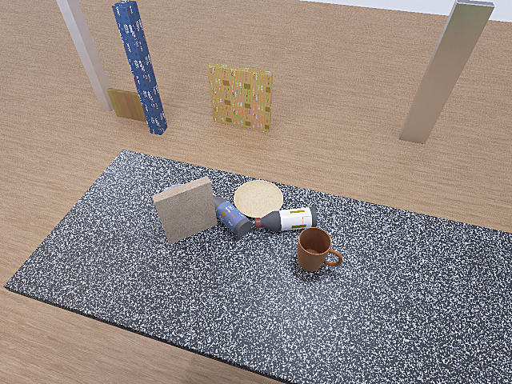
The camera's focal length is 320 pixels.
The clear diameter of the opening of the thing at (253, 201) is 0.145 meters.
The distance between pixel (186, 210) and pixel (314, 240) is 0.345 meters.
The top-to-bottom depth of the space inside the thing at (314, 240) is 0.091 meters.
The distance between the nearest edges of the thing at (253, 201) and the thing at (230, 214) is 0.012 meters.
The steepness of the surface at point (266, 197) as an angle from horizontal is 0°.
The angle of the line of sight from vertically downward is 42°.
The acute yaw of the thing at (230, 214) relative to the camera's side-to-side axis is 48°.
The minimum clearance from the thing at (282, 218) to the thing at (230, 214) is 0.010 meters.
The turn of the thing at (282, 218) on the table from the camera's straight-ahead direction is 83°.
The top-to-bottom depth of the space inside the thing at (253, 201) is 0.011 meters.
